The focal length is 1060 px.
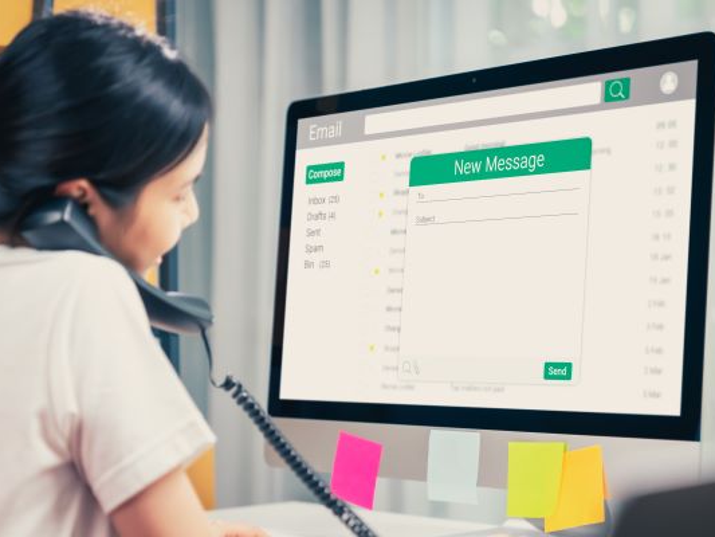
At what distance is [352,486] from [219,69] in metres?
1.59

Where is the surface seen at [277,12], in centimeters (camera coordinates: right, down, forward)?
(-19, -59, 244)

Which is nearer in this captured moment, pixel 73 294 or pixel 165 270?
pixel 73 294

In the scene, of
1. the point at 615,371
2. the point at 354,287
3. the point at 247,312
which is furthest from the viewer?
the point at 247,312

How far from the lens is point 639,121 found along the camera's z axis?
1.03 metres

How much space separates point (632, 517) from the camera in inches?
12.3

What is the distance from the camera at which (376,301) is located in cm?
116

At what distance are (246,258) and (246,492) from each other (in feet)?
1.84

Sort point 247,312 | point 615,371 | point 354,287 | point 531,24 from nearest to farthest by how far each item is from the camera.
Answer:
point 615,371 → point 354,287 → point 531,24 → point 247,312

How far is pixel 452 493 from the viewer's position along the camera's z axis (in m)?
1.09

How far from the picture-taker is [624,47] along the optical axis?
1.05 m

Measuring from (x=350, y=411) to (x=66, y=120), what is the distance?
18.6 inches

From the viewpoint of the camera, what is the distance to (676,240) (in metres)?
0.98

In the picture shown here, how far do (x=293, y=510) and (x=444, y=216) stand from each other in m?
0.50

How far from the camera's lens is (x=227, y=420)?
2.55 meters

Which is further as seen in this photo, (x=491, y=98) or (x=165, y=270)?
(x=165, y=270)

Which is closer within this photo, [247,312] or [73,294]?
[73,294]

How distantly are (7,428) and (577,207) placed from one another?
0.58 meters

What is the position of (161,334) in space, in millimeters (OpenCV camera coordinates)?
(-423, 143, 2273)

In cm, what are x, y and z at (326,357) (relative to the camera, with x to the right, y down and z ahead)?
(-3, 10, 120)

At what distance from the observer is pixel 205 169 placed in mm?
2658

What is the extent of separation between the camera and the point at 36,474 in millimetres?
769

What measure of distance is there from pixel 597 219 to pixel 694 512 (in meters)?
0.74
